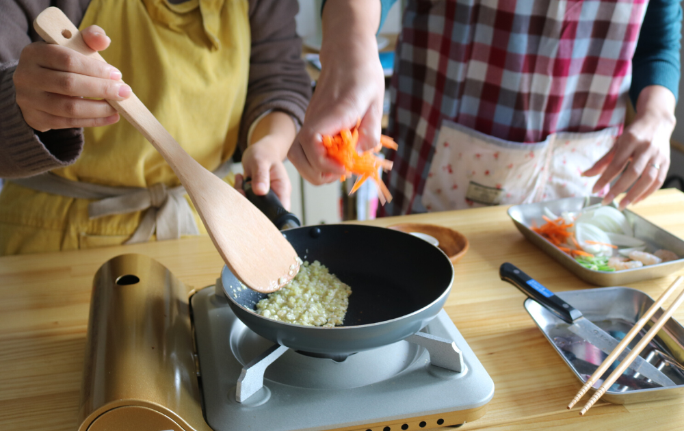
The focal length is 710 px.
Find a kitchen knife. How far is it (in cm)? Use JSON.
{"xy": [578, 321], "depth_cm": 61.1}
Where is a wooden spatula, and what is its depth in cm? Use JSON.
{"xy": [202, 186], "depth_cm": 58.2}
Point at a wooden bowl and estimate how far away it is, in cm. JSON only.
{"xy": [442, 235], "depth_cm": 80.3}
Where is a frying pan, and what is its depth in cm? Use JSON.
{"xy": [373, 280], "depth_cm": 67.3}
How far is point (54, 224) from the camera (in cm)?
83.6
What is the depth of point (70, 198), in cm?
83.6
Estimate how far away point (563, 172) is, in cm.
94.9
